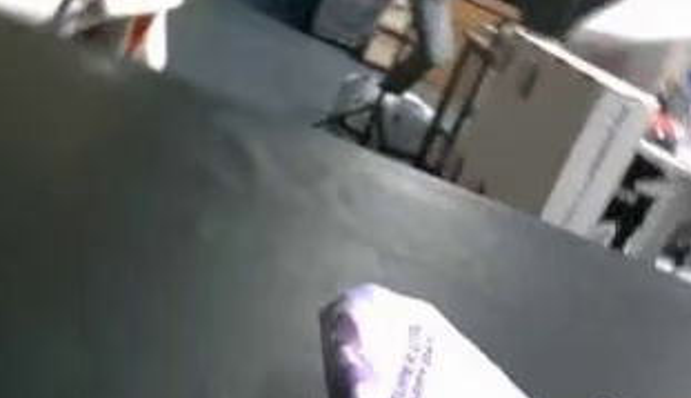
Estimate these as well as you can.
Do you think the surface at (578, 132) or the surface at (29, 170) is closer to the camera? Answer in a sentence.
Comparing how far the surface at (578, 132) and the surface at (29, 170) are from the camera, the nearer is the surface at (29, 170).
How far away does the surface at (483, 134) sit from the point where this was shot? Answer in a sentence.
Looking through the camera, the surface at (483, 134) is about 1.87m away.
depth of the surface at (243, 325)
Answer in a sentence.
From the viewpoint of this photo, the surface at (243, 325) is 0.31m away.
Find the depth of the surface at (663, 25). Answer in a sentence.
Judging by eye, the surface at (663, 25) is 2.52m from the camera.
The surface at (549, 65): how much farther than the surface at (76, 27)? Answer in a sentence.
Relative to the camera, the surface at (549, 65) is deeper than the surface at (76, 27) by 0.79m.
